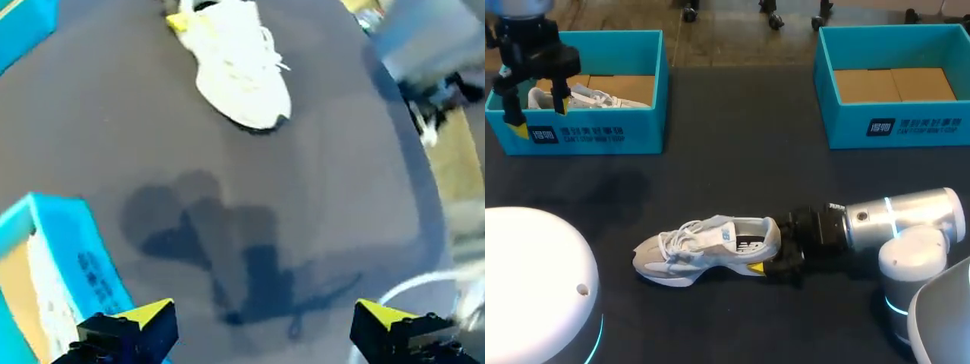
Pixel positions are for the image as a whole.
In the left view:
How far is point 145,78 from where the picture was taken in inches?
14.68

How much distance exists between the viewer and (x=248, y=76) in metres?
0.316

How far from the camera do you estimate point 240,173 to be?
37.7 centimetres

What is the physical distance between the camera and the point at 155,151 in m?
0.362

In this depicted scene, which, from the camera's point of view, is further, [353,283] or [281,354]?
[353,283]

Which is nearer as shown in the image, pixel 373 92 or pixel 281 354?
pixel 281 354

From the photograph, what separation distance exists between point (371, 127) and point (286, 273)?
1.033 feet

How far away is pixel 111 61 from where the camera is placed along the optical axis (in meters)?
0.368

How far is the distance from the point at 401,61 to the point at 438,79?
0.540 feet

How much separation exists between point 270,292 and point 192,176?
216 millimetres

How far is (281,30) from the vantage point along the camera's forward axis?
0.422 m

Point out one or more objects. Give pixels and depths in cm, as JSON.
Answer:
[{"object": "shoe", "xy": [235, 61], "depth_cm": 31.3}]

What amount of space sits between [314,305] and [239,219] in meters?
0.194

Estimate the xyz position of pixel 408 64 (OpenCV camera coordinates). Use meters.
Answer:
(0.562, -0.436, 0.659)

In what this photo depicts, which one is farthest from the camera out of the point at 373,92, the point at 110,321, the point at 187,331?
the point at 373,92

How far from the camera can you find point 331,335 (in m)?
0.366

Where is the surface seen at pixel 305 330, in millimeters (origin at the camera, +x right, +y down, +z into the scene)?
(104, 252, 361)

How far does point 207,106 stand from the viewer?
15.04 inches
